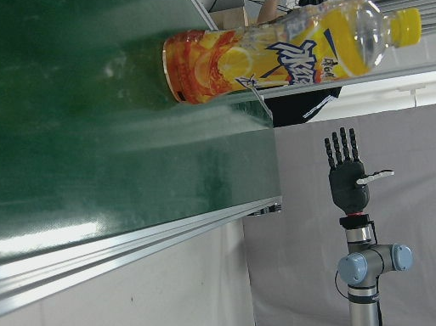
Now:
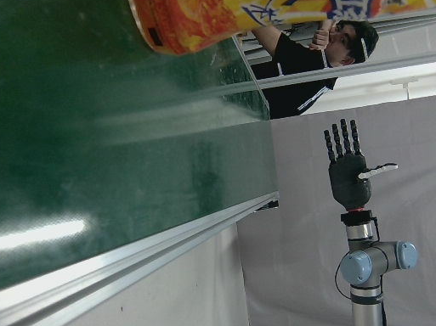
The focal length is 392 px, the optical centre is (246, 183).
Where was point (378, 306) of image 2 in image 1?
[374, 305]
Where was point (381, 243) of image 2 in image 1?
[378, 245]
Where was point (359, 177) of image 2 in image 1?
[358, 182]
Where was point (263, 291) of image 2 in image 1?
[268, 292]
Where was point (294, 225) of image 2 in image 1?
[298, 229]
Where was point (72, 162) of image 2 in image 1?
[97, 171]
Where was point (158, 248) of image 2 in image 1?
[158, 235]
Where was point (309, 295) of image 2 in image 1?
[312, 297]
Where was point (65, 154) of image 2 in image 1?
[93, 165]
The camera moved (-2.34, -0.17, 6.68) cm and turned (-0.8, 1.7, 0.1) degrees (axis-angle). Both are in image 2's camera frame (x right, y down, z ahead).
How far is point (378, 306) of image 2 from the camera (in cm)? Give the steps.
Same point in image 1: (374, 305)
Lens distortion: small
Corrected for the turn = (374, 305) rotated by (0.8, -1.7, -0.1) degrees = (361, 298)
Shift in x = 361 - 378 = -17 px
Pixels from centre = 361 - 246 = 115 px
Depth = (focal length · move right - pixels from centre · move ahead) / shift = (392 · (-2.34) - 115 · 6.68) / (-17) = (-917.28 - 768.2) / (-17) = -1685.48 / (-17) = 99.1 cm
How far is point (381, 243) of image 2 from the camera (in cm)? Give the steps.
Same point in image 1: (378, 245)
Lens distortion: small
Corrected for the turn = (378, 245) rotated by (0.8, -1.7, -0.1) degrees = (365, 239)
Shift in x = 365 - 381 = -16 px
Pixels from centre = 365 - 246 = 119 px
Depth = (focal length · move right - pixels from centre · move ahead) / shift = (392 · (-2.34) - 119 · 6.68) / (-16) = (-917.28 - 794.92) / (-16) = -1712.2 / (-16) = 107.0 cm
